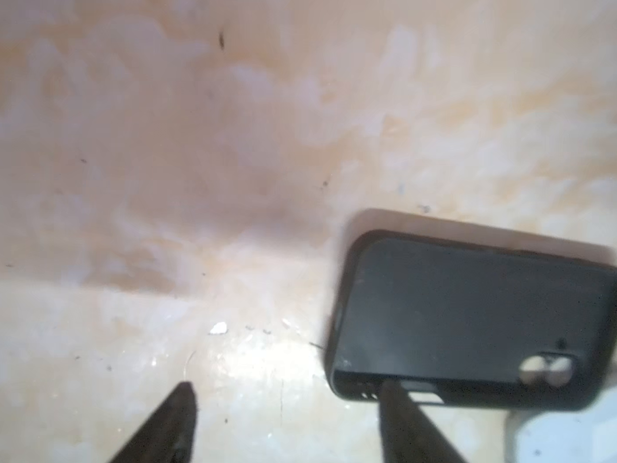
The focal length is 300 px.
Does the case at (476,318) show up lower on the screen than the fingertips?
No.
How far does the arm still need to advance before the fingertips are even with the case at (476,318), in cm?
4 cm.
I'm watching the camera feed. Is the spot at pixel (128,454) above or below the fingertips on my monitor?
Below.
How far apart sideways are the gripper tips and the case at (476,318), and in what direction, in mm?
89 mm to the right.
